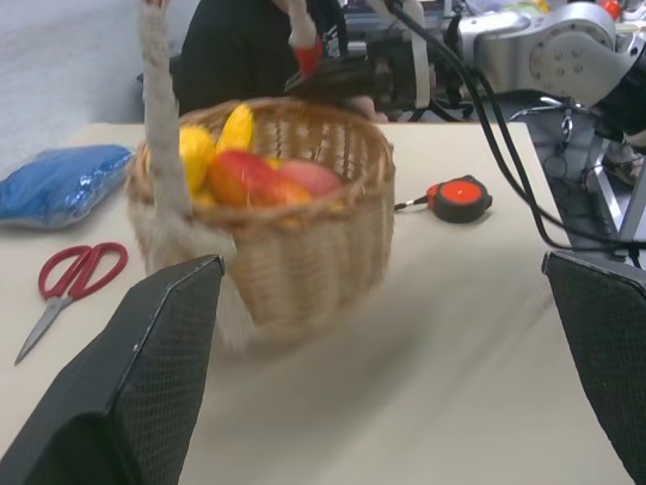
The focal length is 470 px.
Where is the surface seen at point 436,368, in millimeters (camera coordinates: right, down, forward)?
(84, 94, 351)

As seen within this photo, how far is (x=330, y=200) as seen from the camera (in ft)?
0.925

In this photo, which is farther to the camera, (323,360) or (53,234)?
(53,234)

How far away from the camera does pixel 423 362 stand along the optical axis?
0.356 meters

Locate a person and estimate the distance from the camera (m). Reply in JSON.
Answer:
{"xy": [248, 30], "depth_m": 0.828}

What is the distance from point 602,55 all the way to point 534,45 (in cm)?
4.5

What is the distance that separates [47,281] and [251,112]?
284 mm

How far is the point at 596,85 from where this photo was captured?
0.322 m

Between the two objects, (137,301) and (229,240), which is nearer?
(137,301)

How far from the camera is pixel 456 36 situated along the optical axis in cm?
33.5

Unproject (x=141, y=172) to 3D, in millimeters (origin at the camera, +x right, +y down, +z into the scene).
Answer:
(-118, -46, 307)

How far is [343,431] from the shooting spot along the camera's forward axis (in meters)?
0.315

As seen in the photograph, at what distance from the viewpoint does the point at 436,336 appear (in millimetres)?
377

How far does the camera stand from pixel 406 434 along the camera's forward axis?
308 mm

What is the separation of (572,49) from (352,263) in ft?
0.681

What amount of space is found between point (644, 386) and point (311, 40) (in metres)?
0.324

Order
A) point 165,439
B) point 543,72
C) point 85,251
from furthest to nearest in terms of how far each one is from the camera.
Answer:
point 85,251
point 543,72
point 165,439

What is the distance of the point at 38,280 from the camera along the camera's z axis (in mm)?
482
